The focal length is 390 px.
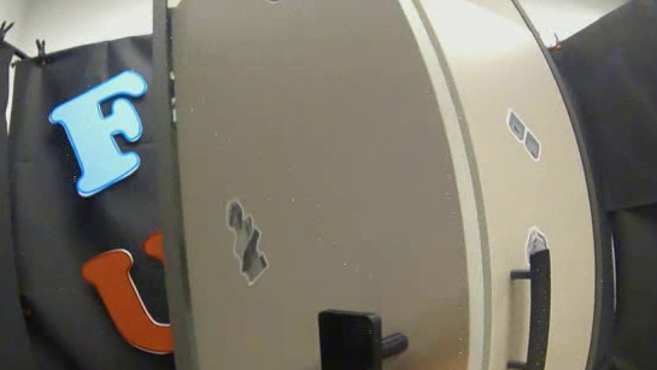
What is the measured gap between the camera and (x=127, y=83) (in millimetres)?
845

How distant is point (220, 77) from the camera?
308 millimetres

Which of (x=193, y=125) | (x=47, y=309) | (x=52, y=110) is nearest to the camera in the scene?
(x=193, y=125)

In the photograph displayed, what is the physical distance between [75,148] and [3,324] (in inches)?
19.71

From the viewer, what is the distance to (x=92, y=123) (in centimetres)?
80.4

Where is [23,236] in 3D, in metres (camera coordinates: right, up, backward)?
(-0.699, -0.117, -0.696)

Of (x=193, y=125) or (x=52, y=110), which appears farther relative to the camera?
(x=52, y=110)

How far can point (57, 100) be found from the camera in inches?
31.13

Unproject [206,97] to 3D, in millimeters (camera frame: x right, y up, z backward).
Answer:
(-101, 89, -319)

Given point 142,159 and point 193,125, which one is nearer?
point 193,125

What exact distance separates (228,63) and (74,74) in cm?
78.9

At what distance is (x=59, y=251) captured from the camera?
2.376ft

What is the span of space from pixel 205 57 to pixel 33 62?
2.747 ft

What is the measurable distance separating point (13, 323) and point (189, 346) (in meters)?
0.654

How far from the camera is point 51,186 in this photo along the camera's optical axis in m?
0.745

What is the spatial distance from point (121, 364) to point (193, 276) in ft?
2.154

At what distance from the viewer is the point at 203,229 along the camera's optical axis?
0.312 m

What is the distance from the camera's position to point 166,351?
2.478 feet

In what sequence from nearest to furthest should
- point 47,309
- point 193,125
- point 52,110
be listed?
point 193,125 < point 47,309 < point 52,110

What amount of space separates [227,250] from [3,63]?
0.910 metres

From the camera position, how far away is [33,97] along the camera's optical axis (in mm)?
765

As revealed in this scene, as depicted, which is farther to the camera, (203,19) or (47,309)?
(47,309)

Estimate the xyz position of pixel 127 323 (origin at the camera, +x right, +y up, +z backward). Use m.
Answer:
(-0.447, -0.353, -0.744)
